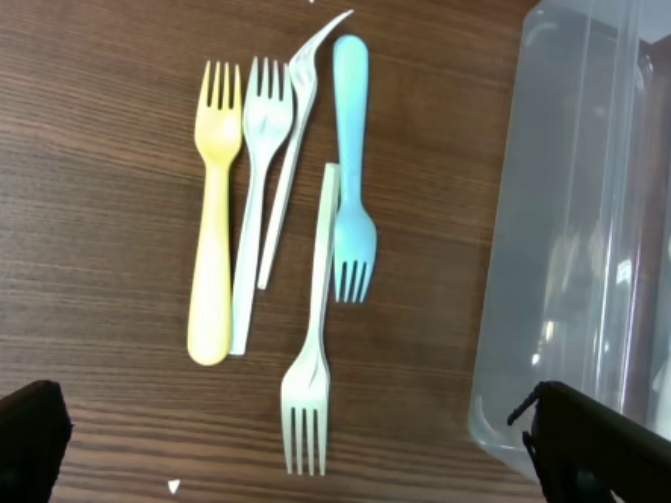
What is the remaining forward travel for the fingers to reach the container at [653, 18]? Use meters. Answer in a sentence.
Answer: Along the gripper's pointing direction, the container at [653, 18] lies ahead of the fingertips by 0.284 m.
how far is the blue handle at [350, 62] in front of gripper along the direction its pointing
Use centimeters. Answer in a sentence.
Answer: Looking down the gripper's axis, the fingertips are behind the blue handle at [350, 62] by 23.5 cm.
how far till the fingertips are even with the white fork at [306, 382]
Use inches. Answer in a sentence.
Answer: The approach depth from the fingertips to the white fork at [306, 382] is about 5.1 in.
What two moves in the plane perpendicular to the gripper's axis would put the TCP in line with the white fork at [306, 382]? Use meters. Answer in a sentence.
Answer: To center the white fork at [306, 382] on the tool axis, the gripper moves 0.003 m to the right and 0.116 m down.
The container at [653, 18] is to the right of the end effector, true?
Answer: Yes.
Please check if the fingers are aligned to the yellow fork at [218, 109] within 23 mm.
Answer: No.
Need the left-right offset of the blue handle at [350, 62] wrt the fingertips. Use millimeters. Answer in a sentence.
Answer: With respect to the gripper tips, the lateral displacement of the blue handle at [350, 62] is 29 mm to the right.
